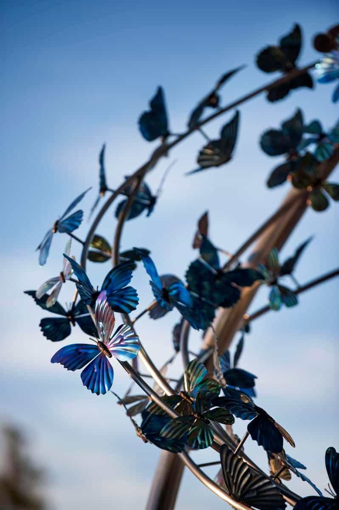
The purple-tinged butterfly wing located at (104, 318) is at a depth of 107.8 cm.
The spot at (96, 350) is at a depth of 108.7 cm.
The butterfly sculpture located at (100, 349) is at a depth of 108.4 cm.
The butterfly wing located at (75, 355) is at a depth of 107.4 cm.
